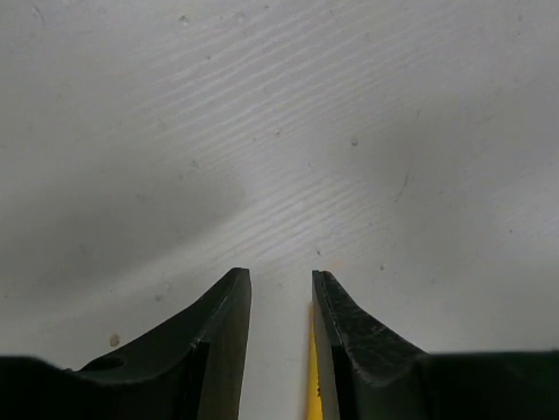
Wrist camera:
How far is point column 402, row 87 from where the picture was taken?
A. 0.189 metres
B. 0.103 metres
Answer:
A.
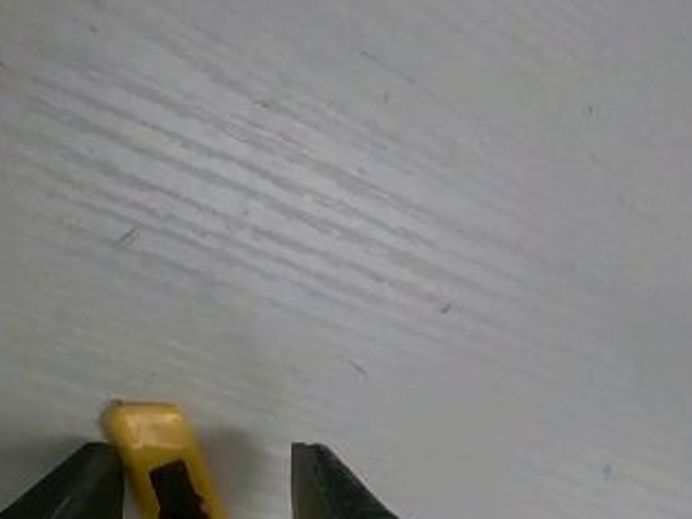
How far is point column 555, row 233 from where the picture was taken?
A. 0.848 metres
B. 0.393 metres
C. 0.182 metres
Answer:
C.
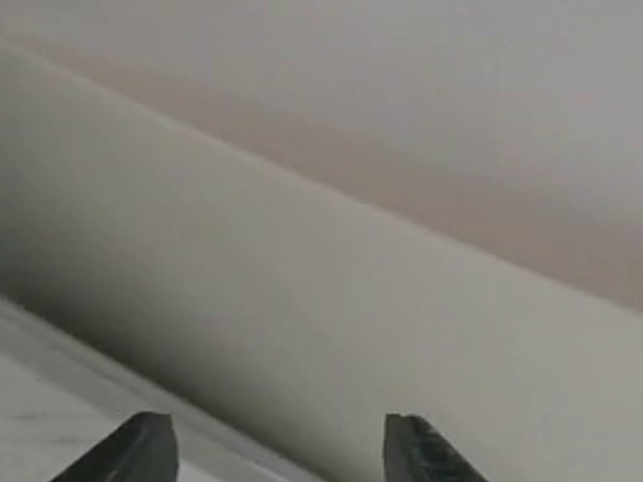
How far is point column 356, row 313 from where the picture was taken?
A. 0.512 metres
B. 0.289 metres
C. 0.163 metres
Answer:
A.
